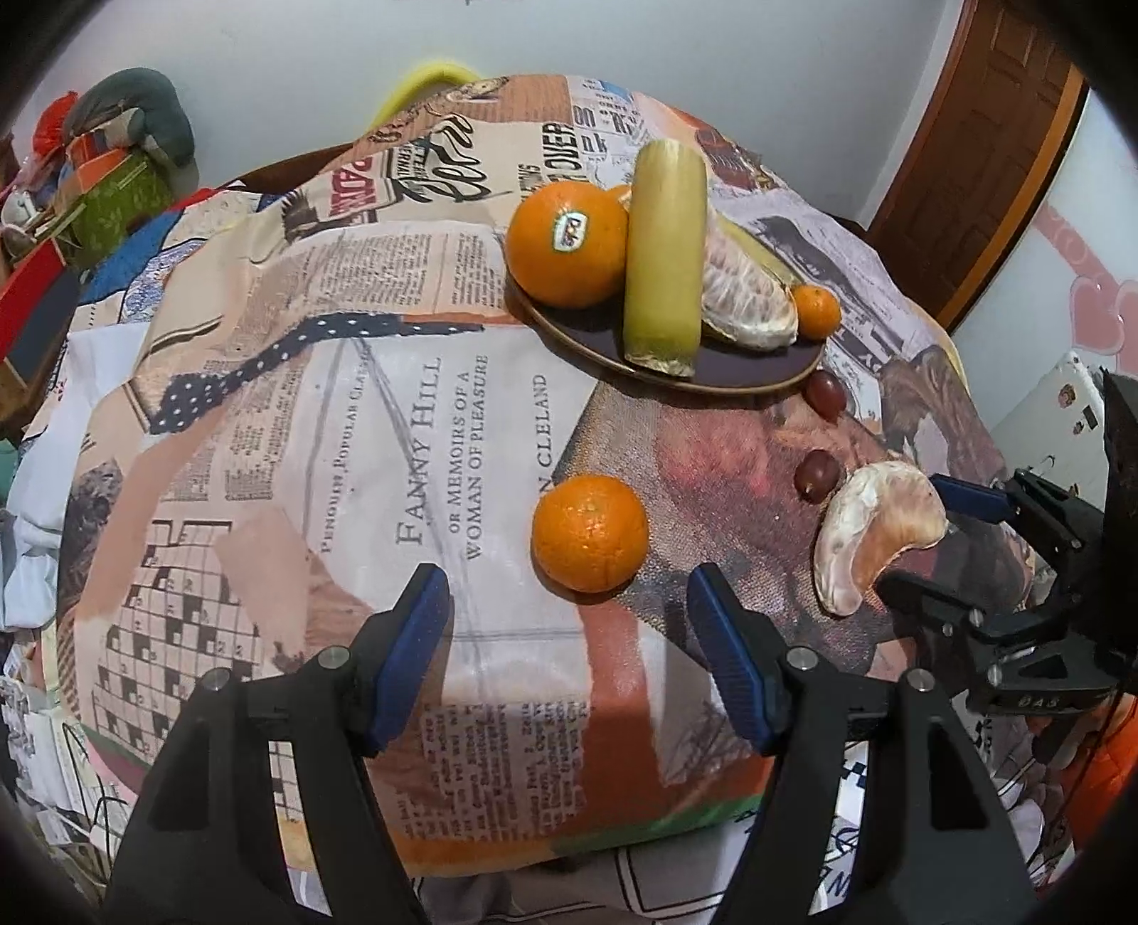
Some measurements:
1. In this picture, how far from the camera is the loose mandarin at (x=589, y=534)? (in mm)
122 mm.
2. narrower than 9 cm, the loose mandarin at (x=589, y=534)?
Yes.
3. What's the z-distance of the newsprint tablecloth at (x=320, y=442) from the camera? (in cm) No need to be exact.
15 cm.
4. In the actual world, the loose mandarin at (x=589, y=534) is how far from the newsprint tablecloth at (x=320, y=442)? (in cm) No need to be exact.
11 cm.
